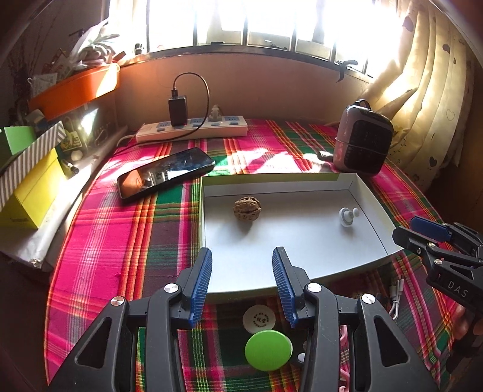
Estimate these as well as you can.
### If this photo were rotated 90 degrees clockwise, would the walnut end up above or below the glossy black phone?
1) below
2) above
1

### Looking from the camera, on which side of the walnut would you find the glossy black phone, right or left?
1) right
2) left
2

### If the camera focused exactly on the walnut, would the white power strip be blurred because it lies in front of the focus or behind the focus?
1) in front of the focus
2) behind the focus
2

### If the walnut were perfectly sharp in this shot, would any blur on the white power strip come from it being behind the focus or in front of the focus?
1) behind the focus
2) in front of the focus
1

